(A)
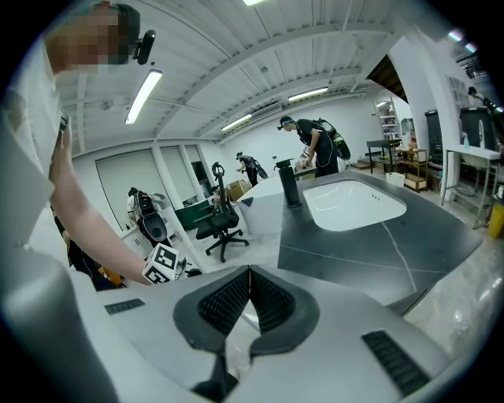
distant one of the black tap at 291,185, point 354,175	point 354,175
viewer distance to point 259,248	145.2 cm
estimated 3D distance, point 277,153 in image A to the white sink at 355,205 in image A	444.9 cm
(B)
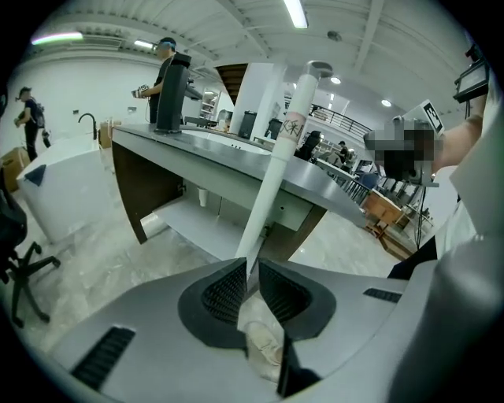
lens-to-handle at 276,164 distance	11.4 cm
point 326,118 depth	487.3 cm
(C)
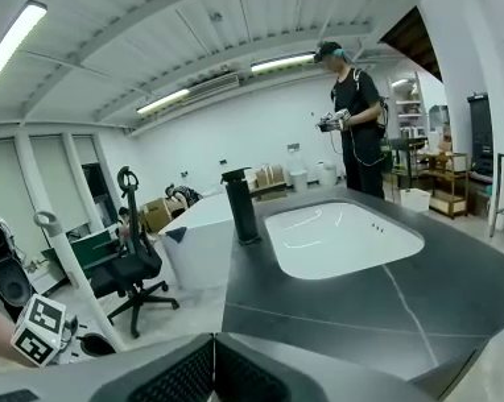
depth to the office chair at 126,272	110.4 cm
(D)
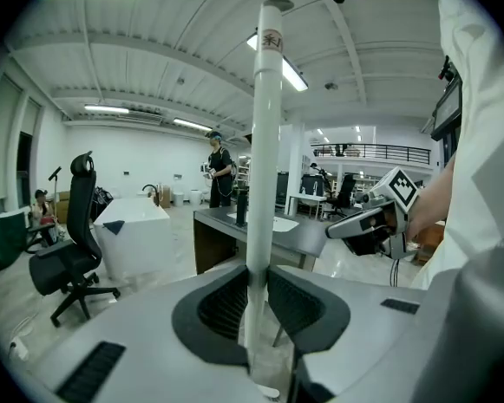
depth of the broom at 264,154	9.3 cm
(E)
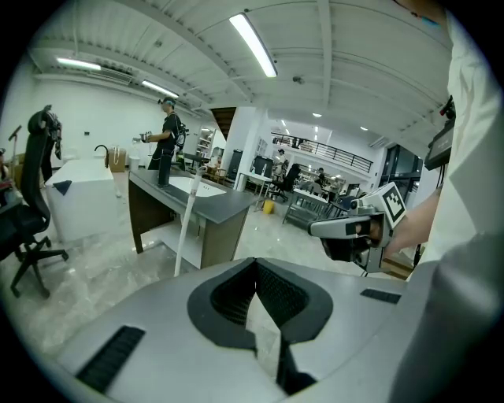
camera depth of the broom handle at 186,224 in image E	40.1 cm
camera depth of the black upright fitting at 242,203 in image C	47.0 cm
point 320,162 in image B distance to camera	185.2 cm
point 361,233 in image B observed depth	168.7 cm
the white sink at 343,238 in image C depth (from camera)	49.3 cm
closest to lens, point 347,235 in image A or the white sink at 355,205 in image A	point 347,235 in image A
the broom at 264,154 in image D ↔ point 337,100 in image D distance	327.8 cm
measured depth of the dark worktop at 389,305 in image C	21.8 cm
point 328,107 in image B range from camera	407.4 cm
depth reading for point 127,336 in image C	106.7 cm
